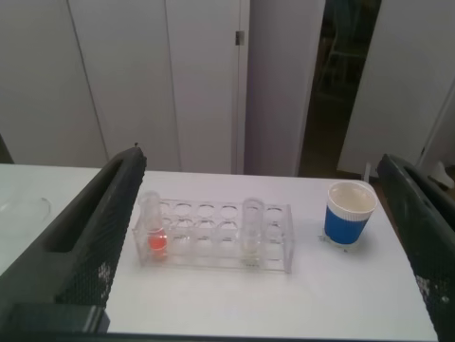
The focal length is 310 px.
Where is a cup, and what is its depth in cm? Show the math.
Pixel: (353, 199)
Endpoints: (330, 237), (360, 184)
Apparent span = sqrt((360 - 330)**2 + (237 - 184)**2) = 61 px
Actual span ~ 10.3 cm
Distance = focal length * actual span / apparent span = 310 * 10.3 / 61 = 52.3 cm
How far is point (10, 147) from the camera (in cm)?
136.4
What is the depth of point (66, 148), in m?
1.503
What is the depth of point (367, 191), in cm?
50.1
